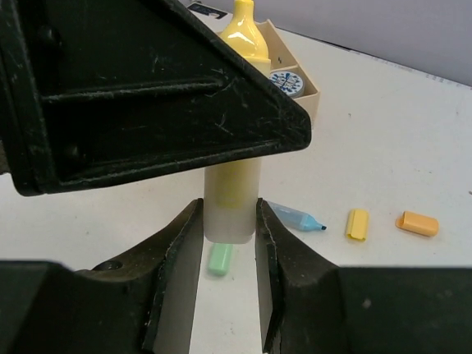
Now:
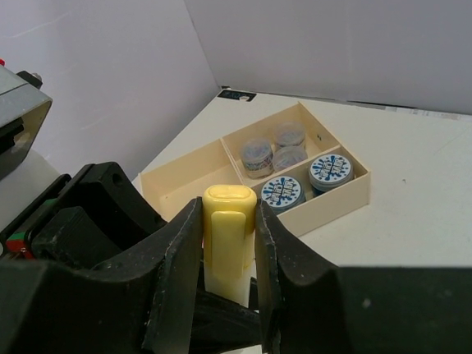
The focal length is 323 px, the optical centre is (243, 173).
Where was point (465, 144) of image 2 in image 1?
[412, 94]
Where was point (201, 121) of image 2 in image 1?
hidden
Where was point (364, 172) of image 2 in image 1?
[315, 91]
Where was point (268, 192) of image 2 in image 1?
hidden
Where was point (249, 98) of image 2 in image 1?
[218, 16]
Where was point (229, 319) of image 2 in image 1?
moved
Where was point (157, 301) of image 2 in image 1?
on the gripper
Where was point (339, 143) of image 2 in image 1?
[297, 63]
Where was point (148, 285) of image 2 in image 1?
on the gripper
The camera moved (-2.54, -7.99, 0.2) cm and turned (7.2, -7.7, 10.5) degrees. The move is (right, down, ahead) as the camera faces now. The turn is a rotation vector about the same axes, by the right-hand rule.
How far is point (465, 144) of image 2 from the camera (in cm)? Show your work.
Match in image 1: (412, 94)
Lens distortion: small
Without the rotation = (412, 94) rotated by (-7.2, 7.7, -10.5) degrees = (450, 96)
Parallax in y = 96 − 144 = -48 px
Pixels from centre = 96 − 173 = -77 px
Depth = (focal length × move down − pixels from centre × move ahead) ÷ parallax = (323 × (-7.99) − (-77) × 0.2) ÷ (-48) = (-2580.77 − (-15.4)) ÷ (-48) = -2565.37 ÷ (-48) = 53.4 cm
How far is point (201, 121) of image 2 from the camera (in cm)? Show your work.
Match in image 1: hidden, so can't triangulate
Depth by eye ≈ 78.7 cm
